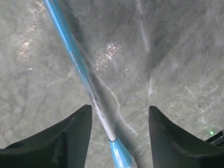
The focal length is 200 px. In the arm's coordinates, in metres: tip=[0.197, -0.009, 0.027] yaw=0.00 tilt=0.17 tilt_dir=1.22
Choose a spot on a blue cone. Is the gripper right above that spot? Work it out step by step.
Blue cone: at (121, 153)
Going straight down, the gripper lands at: (118, 88)
Error right in the picture ≈ 0.001 m
Error up in the picture ≈ -0.076 m
Picture right, in the arm's axes = (cos(yaw), sin(yaw)) = (cos(0.00), sin(0.00)) = (1.000, 0.000)
Picture up, in the arm's axes = (-sin(yaw), cos(yaw)) = (0.000, 1.000)
Move = error right × picture right + error up × picture up = 0.001 × (1.000, 0.000) + (-0.076) × (0.000, 1.000) = (0.001, -0.076) m
Goal = tip + move = (0.197, -0.009) + (0.001, -0.076) = (0.198, -0.085) m
Distance to move = √(0.001² + (-0.076)²) = 0.076 m
Lined up (within 0.02 m)? 0.076 ≥ 0.02, so no
